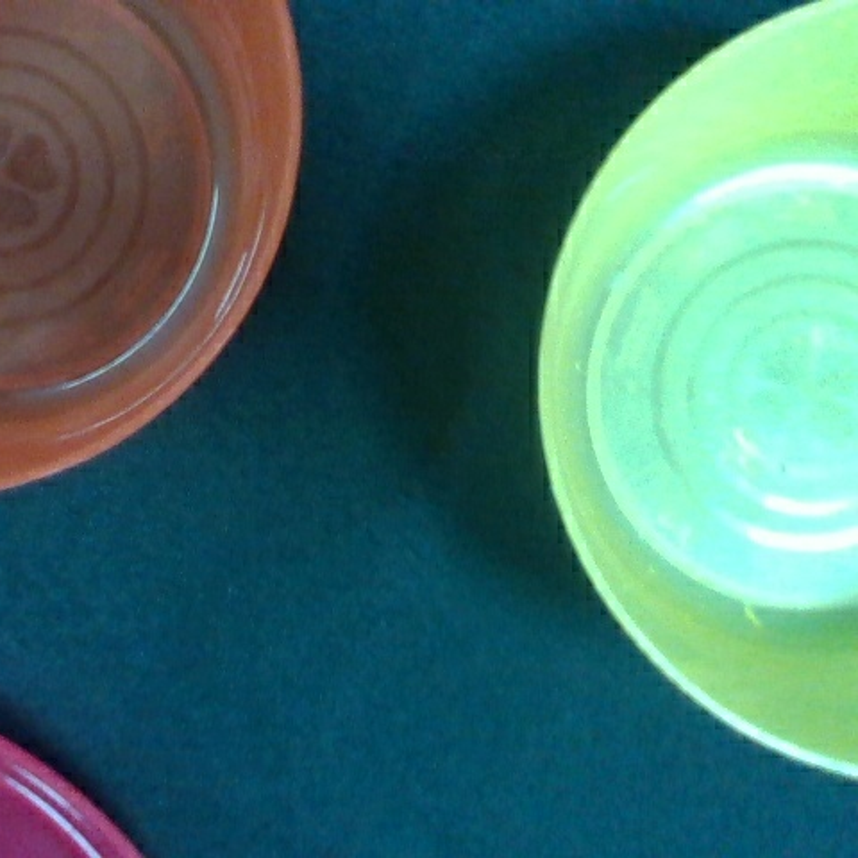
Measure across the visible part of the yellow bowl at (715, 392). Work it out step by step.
Physical size ≈ 10.5 cm
Edge pixels: (698, 63), (698, 701)
Apparent size = 701 - 63 = 638 px
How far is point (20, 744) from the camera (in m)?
0.216
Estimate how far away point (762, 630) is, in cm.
20.9
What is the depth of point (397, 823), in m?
0.215
